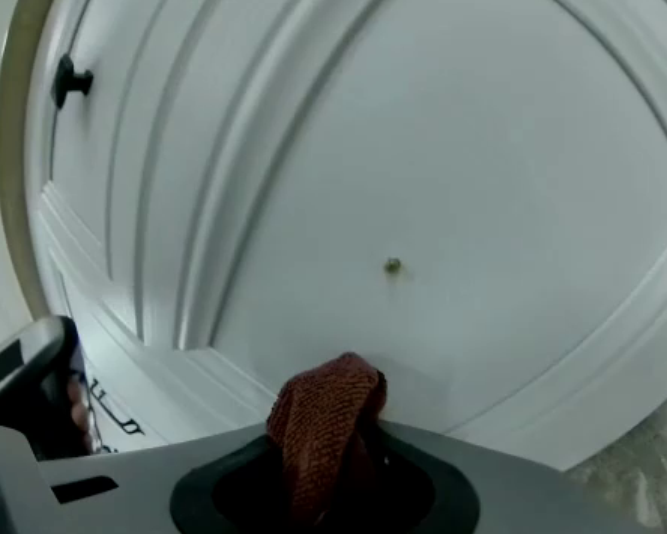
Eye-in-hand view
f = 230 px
Query: The spot at pixel [181, 414] to the red-brown cloth located at [322, 423], how far? No need to be exact.
Result: 17 cm
Query: Compute the depth of the spot at pixel [208, 291] in camera coordinates. No need to be exact.
Result: 9 cm
Query: At what distance from the camera does the spot at pixel [325, 214] appear? No need to be exact.
Result: 7 cm
Query: Give me the depth of the red-brown cloth located at [322, 423]. No need to be exact.
Result: 6 cm
Query: Quick one: depth of the spot at pixel [343, 212]? No need to be exact.
Result: 7 cm
Query: i need the depth for the spot at pixel [322, 333]
No need to be exact.
Result: 9 cm
